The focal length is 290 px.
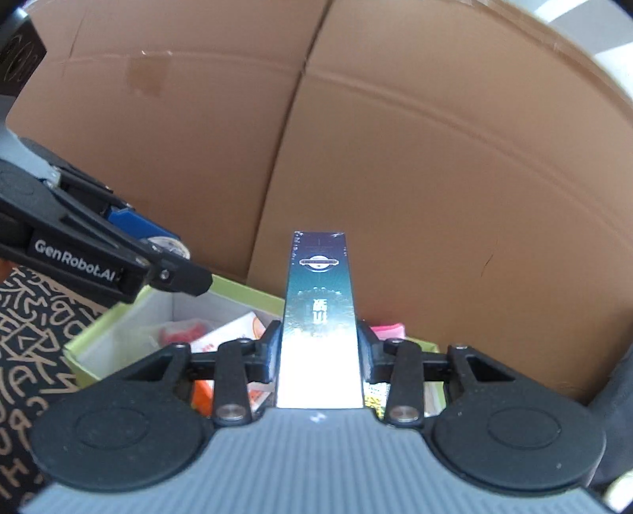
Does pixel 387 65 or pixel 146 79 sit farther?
pixel 146 79

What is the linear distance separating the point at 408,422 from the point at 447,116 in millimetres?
236

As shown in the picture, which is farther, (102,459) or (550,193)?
(550,193)

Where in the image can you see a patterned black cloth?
[28, 336]

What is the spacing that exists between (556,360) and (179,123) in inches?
20.09

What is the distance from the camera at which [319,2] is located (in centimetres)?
19.4

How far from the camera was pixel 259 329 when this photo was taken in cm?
25.8

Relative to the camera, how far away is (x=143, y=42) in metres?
0.215

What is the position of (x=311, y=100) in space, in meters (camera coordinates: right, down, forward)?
(-0.004, -0.131, 0.224)

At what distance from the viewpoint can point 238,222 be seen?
0.276m

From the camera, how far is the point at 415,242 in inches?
9.78

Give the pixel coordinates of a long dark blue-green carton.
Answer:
(319, 316)

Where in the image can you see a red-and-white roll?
(180, 330)

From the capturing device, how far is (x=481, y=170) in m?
0.219

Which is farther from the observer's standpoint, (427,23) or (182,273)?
(427,23)

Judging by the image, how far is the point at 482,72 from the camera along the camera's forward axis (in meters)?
0.191

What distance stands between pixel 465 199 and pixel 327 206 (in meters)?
0.121

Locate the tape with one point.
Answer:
(168,245)

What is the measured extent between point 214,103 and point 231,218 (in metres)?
0.114

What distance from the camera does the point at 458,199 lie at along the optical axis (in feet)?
0.755

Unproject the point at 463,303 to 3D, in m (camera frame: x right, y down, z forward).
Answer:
(0.142, 0.046, 0.259)
